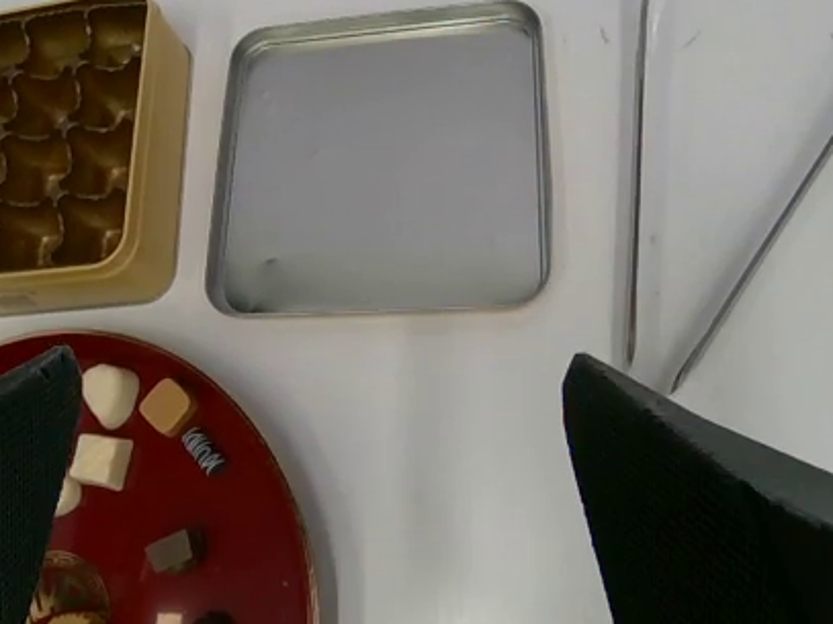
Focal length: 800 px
Starting from the centre of the picture, which direction leads toward the red round plate near 254,577, right or left?
left
To bring the red round plate near 254,577 to the middle of the view, should the image content be dragged right or left?
right
